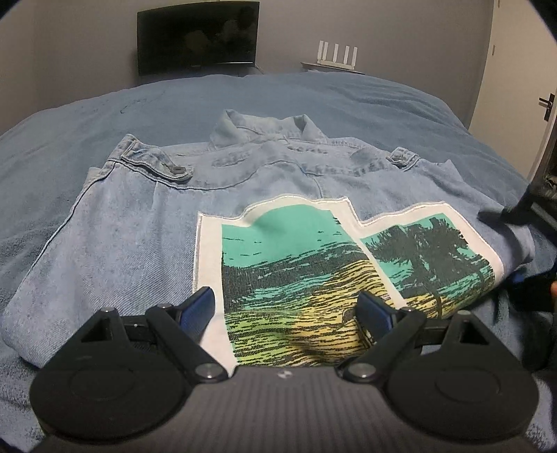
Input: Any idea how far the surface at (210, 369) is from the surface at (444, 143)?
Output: Approximately 66.2 cm
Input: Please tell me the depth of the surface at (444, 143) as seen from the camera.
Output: Approximately 51.1 cm
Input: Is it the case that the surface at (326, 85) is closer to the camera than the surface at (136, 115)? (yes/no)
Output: No
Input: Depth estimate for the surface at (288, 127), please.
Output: Approximately 39.8 cm
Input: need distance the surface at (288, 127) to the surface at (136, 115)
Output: Approximately 33.1 cm
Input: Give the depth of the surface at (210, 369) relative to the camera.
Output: Approximately 6.2 cm
